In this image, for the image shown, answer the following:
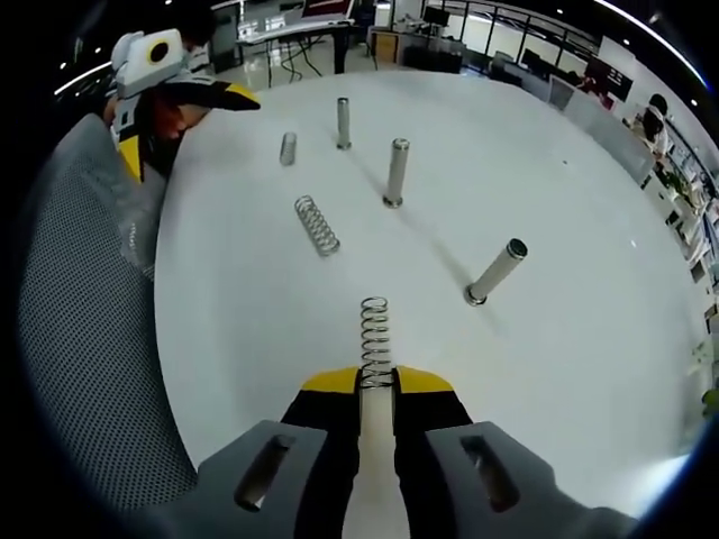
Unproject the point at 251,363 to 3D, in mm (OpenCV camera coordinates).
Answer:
(-70, 58, 120)

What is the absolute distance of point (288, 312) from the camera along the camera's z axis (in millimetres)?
139

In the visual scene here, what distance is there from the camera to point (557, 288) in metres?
0.154

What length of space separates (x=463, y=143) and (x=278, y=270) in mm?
271

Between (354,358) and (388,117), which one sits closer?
(354,358)

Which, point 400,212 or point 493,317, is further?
point 400,212

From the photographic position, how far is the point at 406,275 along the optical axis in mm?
156

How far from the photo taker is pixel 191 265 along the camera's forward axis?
0.502ft

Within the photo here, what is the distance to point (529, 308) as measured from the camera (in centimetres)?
14.4

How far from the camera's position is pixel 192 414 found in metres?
0.096

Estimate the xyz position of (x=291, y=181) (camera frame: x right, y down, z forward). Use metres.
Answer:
(-0.072, -0.079, 0.205)

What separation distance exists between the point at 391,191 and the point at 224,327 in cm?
15.5

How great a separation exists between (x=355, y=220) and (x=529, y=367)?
0.166 metres

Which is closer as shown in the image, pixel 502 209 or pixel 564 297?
pixel 564 297

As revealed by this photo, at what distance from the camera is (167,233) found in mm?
171

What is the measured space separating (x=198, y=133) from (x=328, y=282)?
39.5 centimetres

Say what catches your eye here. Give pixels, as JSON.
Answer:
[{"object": "grey mesh chair", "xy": [89, 338]}]

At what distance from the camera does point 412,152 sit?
24.0 cm
